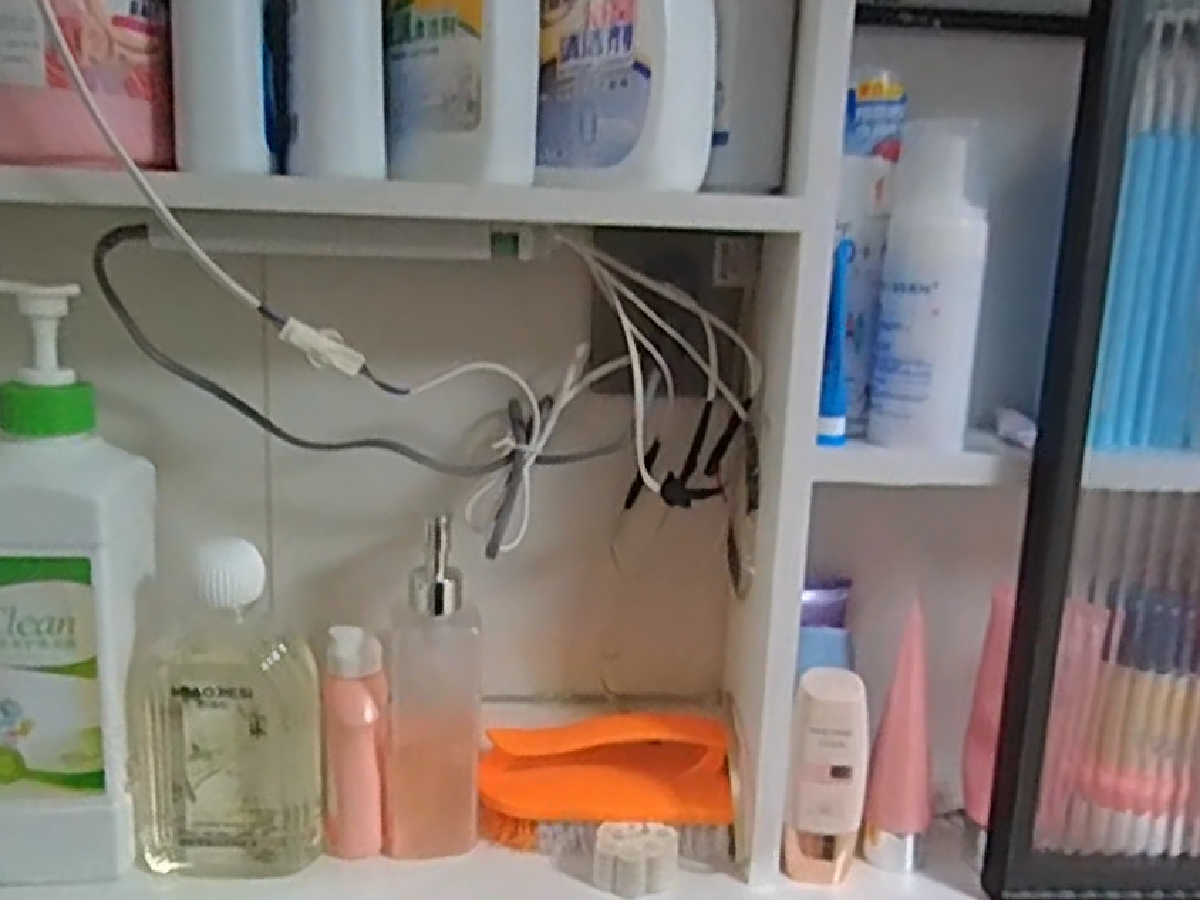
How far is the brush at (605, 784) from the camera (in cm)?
53.4
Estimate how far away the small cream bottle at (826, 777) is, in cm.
51.4
